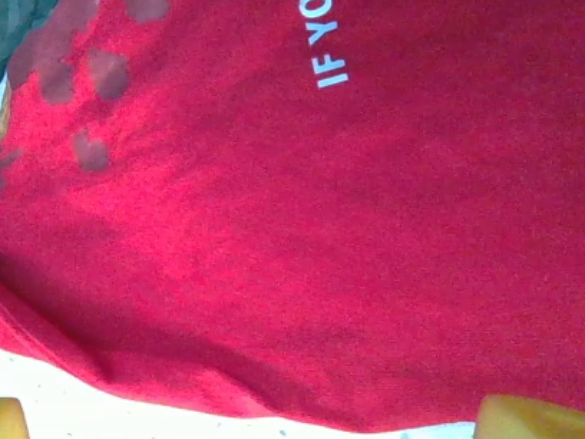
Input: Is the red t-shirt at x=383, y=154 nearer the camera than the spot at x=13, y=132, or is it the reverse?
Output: red t-shirt at x=383, y=154
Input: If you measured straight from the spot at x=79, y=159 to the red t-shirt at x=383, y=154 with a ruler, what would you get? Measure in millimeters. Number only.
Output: 112
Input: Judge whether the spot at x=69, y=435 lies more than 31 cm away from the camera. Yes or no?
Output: No.
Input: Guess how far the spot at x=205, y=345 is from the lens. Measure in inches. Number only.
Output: 7.4
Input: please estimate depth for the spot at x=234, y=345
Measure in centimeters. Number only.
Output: 18.4
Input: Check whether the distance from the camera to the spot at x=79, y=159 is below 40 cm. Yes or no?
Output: Yes.
